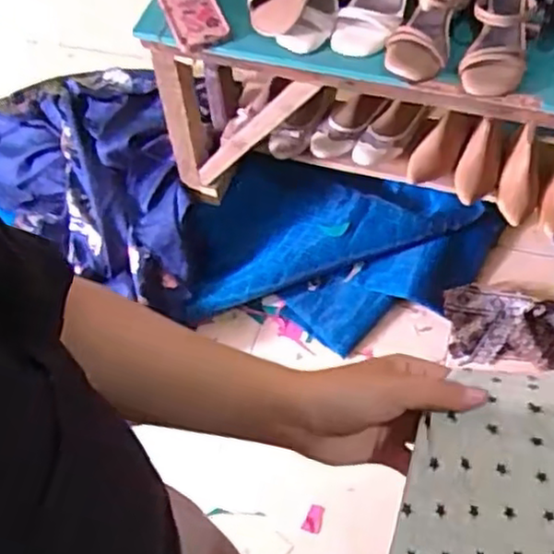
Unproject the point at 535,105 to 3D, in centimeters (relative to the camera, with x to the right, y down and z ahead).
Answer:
(35.9, -23.7, 93.3)

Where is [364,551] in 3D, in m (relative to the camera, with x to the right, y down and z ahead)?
(0.164, 0.511, 1.237)

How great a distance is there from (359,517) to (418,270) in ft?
1.766

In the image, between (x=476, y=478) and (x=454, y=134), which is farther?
(x=454, y=134)

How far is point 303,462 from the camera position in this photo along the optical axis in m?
1.307

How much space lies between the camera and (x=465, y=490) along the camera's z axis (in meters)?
0.376

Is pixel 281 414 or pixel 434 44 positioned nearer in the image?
pixel 281 414

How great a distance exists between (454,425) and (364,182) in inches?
45.78

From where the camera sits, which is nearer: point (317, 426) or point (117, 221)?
point (317, 426)

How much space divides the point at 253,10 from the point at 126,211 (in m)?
0.590

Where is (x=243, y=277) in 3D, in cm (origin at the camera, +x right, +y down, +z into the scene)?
(-6.9, 0.1, 146.3)

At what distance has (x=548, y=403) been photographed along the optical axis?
39.4cm

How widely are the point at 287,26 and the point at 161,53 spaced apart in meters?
0.228

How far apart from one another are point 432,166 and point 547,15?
0.428 m

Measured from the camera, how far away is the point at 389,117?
137.3cm

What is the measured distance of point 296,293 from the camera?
1.491m

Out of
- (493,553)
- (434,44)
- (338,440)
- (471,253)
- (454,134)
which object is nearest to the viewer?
(493,553)

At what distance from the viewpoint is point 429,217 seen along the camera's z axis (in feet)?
4.851

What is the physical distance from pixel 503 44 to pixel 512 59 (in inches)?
0.94

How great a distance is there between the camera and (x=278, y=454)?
1306 millimetres

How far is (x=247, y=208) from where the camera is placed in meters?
1.489

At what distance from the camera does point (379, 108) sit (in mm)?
1372

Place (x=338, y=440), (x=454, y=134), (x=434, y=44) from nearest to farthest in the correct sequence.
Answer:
(x=338, y=440), (x=434, y=44), (x=454, y=134)
